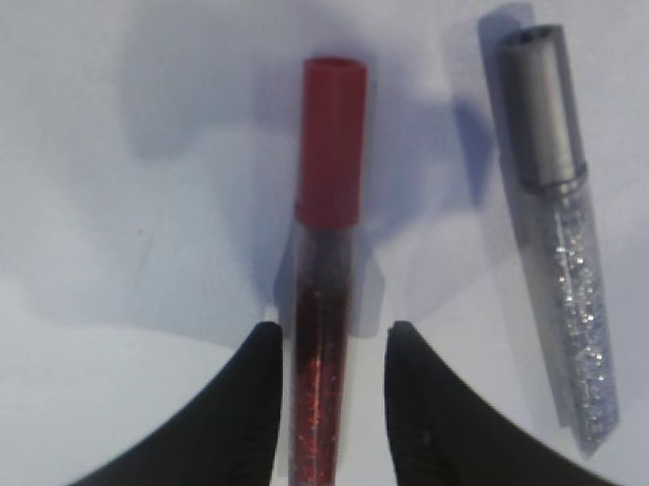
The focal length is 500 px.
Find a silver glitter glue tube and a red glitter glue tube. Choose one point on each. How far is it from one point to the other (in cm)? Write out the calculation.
Silver glitter glue tube: at (532, 56), depth ≈ 9.4 cm
Red glitter glue tube: at (335, 81), depth ≈ 9.2 cm
Difference across the image ≈ 3.7 cm
Depth difference = 9.4 - 9.2 = 0.2 cm
Distance = √(difference across the image² + depth difference²) = √(3.7² + 0.2²) = 3.7 cm
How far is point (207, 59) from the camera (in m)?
0.10
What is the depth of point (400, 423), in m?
0.10
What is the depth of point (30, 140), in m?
0.10
